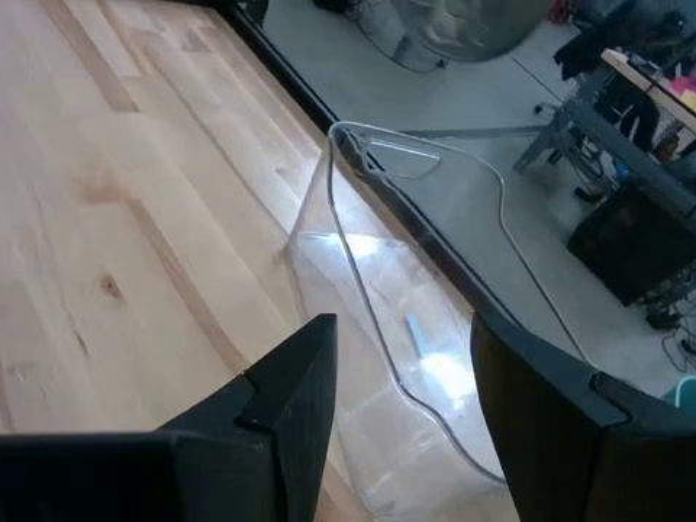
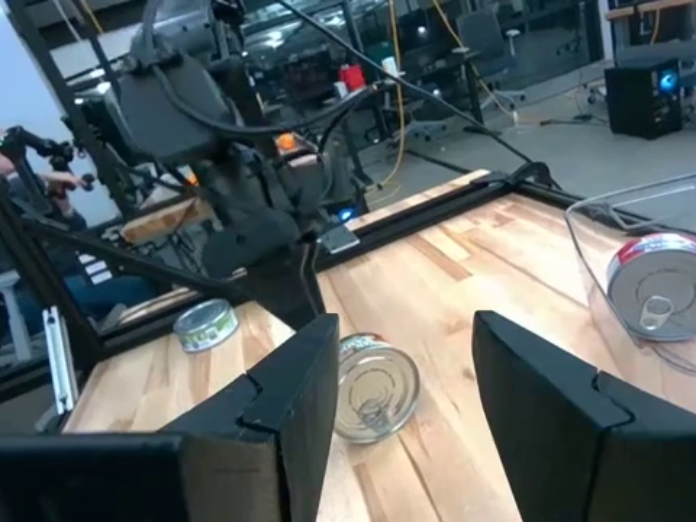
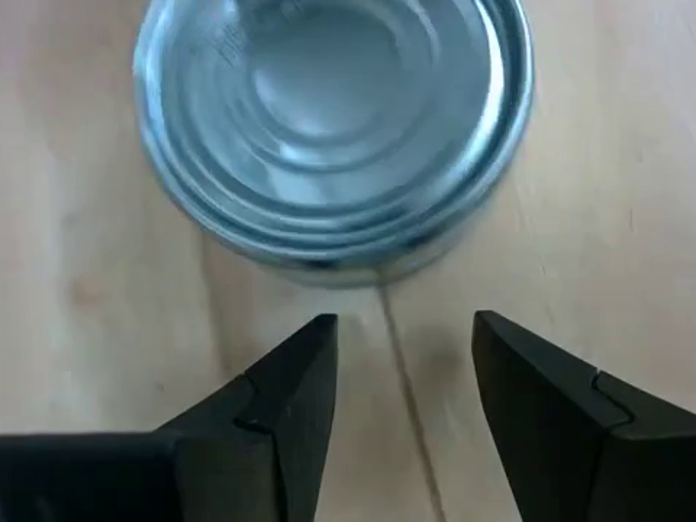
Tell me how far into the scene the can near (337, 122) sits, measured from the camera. 0.095 m
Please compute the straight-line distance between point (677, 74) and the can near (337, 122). 0.098 m
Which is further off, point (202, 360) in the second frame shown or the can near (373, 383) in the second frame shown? point (202, 360) in the second frame shown
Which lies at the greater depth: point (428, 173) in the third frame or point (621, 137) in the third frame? point (621, 137) in the third frame
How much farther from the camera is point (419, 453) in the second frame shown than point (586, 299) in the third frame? 0.257 m
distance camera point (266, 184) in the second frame 0.360 m
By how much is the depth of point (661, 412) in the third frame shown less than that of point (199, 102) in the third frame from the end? 0.399 m
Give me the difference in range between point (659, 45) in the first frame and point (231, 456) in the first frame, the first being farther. 2.674 m
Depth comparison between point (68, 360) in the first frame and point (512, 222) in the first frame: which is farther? point (512, 222) in the first frame
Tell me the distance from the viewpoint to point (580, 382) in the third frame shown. 0.069 m
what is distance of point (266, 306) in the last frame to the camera 0.126 m
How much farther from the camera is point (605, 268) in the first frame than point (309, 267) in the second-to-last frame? 2.137 m
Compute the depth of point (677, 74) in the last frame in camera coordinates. 0.122 m
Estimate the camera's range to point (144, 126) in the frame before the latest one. 0.285 m
